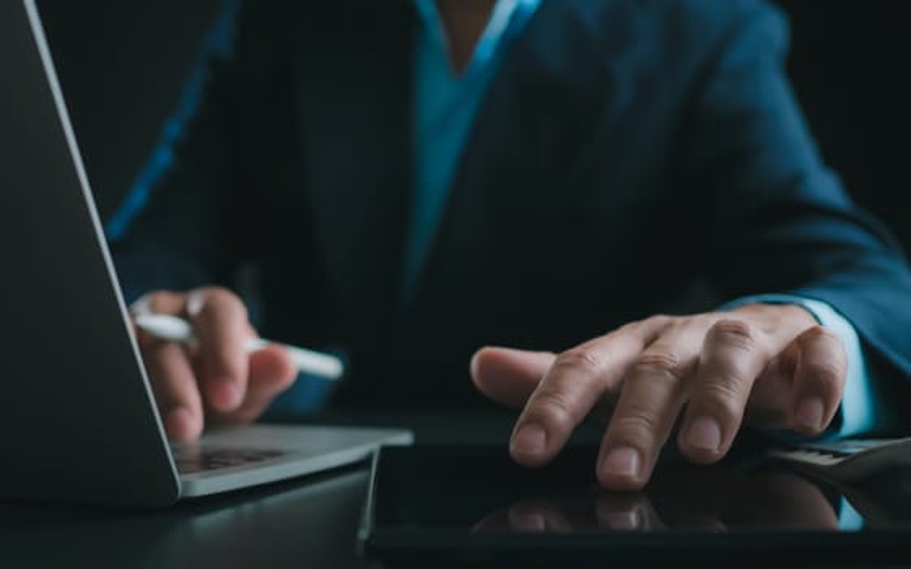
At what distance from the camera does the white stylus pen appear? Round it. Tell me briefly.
Estimated at 32 inches.
